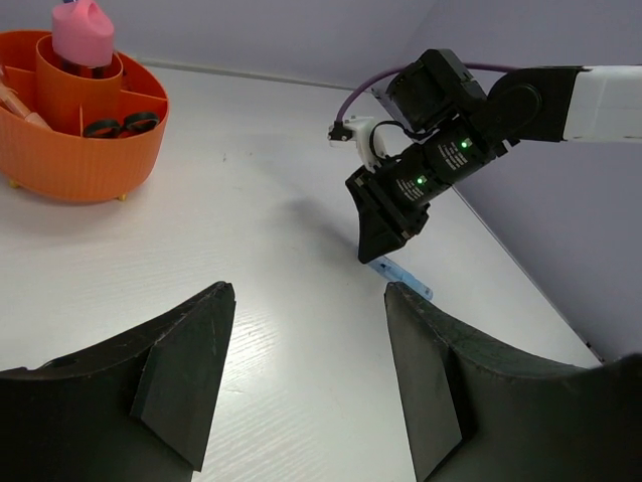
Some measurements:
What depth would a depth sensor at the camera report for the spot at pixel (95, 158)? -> The spot at pixel (95, 158) has a depth from the camera of 32.5 cm.
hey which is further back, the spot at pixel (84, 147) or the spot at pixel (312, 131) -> Of the pair the spot at pixel (84, 147) and the spot at pixel (312, 131), the one farther out is the spot at pixel (312, 131).
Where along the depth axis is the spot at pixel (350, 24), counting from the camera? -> The z-distance from the camera to the spot at pixel (350, 24) is 74.2 cm.
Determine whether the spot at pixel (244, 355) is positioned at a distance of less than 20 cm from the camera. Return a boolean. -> False
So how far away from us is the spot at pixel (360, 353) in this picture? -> The spot at pixel (360, 353) is at a depth of 42.0 cm.
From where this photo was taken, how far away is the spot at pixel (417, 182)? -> In this image, the depth of the spot at pixel (417, 182) is roughly 41.2 cm.
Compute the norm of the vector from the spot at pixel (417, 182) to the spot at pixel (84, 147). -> The distance separating the spot at pixel (417, 182) and the spot at pixel (84, 147) is roughly 30.6 cm.
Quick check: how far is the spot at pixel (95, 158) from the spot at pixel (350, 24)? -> The real-world distance between the spot at pixel (95, 158) and the spot at pixel (350, 24) is approximately 59.0 cm.
